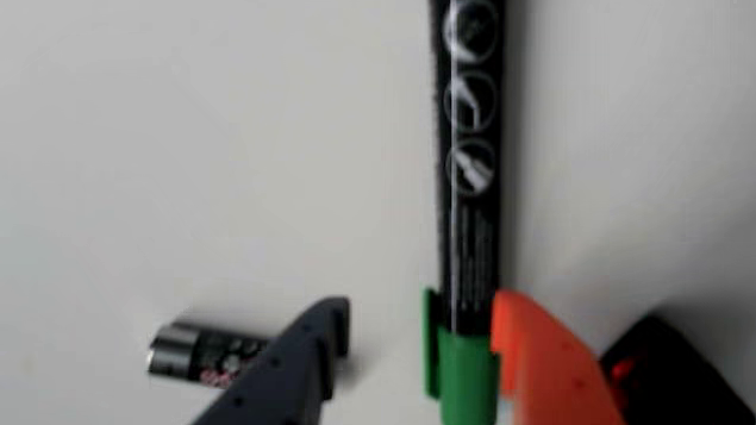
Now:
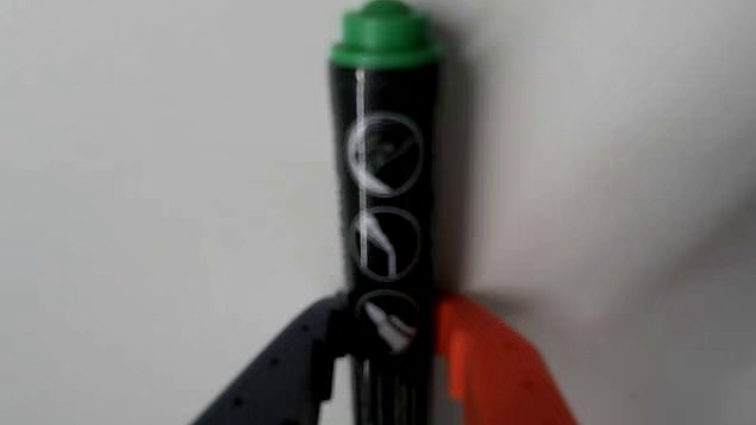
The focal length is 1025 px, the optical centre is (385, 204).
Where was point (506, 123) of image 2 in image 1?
[552, 15]
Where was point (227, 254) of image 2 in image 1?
[346, 132]
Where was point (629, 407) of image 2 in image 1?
[650, 243]
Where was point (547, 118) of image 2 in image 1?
[581, 10]
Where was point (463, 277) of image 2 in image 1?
[523, 142]
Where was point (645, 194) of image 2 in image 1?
[654, 66]
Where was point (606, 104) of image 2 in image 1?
out of view
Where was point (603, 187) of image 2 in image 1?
[623, 61]
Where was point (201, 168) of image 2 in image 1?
[329, 63]
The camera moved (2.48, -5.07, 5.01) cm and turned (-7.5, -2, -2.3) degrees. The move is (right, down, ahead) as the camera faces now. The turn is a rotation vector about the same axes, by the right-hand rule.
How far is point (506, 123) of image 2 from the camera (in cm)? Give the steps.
Match in image 1: (552, 15)
Lens distortion: small
Corrected for the turn = (552, 15) rotated by (7.5, 2, 2.3) degrees = (606, -122)
Parallax in y = -122 - 123 = -245 px
Pixels from centre = -122 - 204 = -326 px
Depth = (focal length × move down - pixels from centre × move ahead) / parallax = (1025 × (-5.07) - (-326) × 5.01) / (-245) = (-5196.75 - (-1633.26)) / (-245) = -3563.49 / (-245) = 14.5 cm
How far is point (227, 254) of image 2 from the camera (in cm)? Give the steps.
Match in image 1: (346, 132)
Lens distortion: small
Corrected for the turn = (346, 132) rotated by (7.5, 2, 2.3) degrees = (387, -6)
Parallax in y = -6 - 254 = -260 px
Pixels from centre = -6 - 204 = -210 px
Depth = (focal length × move down - pixels from centre × move ahead) / parallax = (1025 × (-5.07) - (-210) × 5.01) / (-260) = (-5196.75 - (-1052.1)) / (-260) = -4144.65 / (-260) = 15.9 cm
